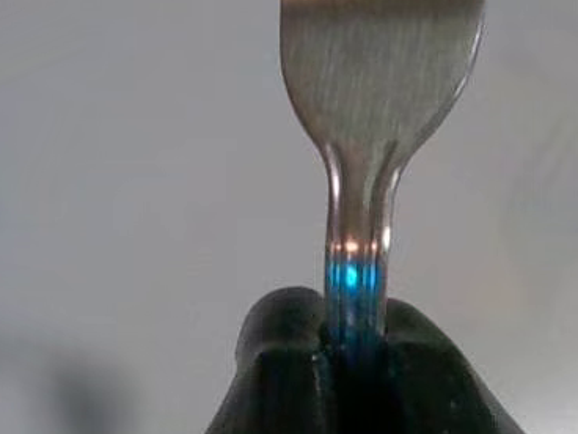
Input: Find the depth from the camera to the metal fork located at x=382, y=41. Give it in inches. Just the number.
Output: 3.7
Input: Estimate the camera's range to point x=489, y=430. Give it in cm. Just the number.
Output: 6.2
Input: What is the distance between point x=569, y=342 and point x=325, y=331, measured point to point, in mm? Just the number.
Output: 98
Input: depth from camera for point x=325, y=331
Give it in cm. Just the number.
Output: 8.2
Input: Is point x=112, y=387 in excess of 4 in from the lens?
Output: Yes
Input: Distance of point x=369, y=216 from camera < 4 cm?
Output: No
